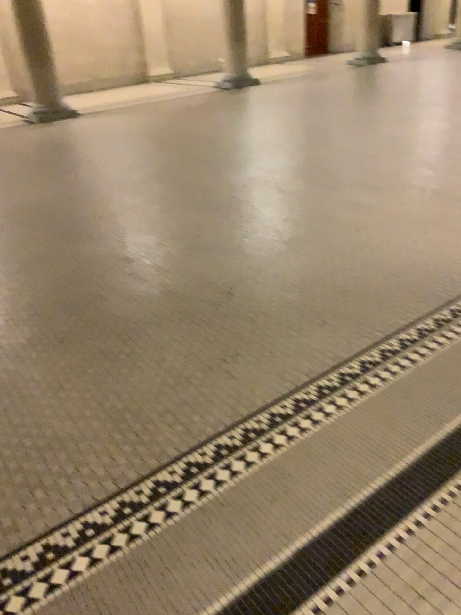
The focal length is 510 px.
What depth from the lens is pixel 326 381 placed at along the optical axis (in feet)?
6.78

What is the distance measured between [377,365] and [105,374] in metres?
1.17

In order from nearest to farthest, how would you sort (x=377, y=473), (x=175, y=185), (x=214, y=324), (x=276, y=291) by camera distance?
(x=377, y=473) < (x=214, y=324) < (x=276, y=291) < (x=175, y=185)

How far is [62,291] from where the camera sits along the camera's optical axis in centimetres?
300

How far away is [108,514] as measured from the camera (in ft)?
5.19

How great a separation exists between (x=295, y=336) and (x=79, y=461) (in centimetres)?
109

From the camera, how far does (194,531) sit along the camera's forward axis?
1.50 metres

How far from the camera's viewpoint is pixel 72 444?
1.87 metres

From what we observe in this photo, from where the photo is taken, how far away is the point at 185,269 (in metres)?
3.12

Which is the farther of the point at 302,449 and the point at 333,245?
the point at 333,245

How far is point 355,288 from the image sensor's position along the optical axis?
2732 millimetres

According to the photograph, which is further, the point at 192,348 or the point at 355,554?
the point at 192,348

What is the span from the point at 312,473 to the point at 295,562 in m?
0.32

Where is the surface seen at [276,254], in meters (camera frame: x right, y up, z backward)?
(0.29, 0.29, -3.20)

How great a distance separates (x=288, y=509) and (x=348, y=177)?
3.57 metres

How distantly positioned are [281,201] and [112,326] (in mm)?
2039

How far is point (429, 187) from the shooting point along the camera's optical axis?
13.6 feet

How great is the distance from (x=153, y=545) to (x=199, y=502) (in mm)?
190

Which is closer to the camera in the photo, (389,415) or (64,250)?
(389,415)

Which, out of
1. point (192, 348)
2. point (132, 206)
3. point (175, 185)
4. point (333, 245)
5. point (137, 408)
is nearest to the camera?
point (137, 408)

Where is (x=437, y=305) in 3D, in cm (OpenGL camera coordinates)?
(103, -2, -252)

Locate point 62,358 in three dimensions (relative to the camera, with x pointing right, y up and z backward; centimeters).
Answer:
(-78, -27, -238)

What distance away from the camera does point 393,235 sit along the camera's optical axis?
334 centimetres
